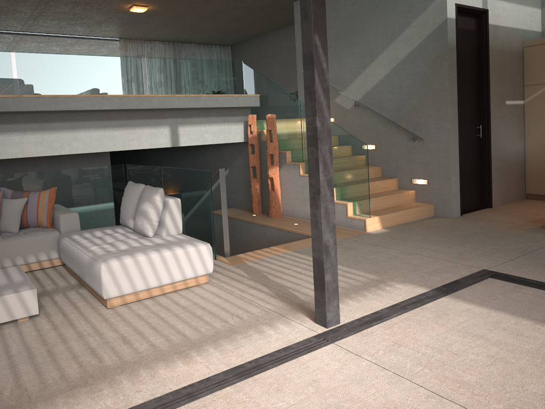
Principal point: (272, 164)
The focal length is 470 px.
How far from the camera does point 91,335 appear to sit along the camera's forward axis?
3326mm

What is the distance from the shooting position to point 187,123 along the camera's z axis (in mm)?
7325

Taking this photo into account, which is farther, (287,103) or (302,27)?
(287,103)

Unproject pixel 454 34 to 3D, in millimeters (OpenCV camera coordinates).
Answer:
(2526, -1809, 6516)

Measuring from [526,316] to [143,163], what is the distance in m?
10.5

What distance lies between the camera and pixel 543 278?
3.97m

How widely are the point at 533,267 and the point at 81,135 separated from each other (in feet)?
18.3

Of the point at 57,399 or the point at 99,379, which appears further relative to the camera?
the point at 99,379

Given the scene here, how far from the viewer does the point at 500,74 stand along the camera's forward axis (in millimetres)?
7228

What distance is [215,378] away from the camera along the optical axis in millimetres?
2644

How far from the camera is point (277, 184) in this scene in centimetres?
734

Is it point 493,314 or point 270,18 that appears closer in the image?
point 493,314

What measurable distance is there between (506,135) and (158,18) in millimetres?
8507

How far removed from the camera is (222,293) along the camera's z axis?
4.06 metres

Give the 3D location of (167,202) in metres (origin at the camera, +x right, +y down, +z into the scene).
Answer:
(-1.04, 0.37, 4.70)

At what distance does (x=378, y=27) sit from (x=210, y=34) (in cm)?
765

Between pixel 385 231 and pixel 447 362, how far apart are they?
3.33 m

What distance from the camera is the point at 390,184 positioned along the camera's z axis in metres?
7.25

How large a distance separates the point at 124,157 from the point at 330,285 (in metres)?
11.4

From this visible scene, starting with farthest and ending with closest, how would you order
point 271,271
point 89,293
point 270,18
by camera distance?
point 270,18 → point 271,271 → point 89,293

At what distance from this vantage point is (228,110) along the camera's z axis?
7.75 metres

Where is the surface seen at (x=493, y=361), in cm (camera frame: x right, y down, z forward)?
(127, 113, 271)

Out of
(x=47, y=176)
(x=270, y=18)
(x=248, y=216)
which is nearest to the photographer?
(x=47, y=176)
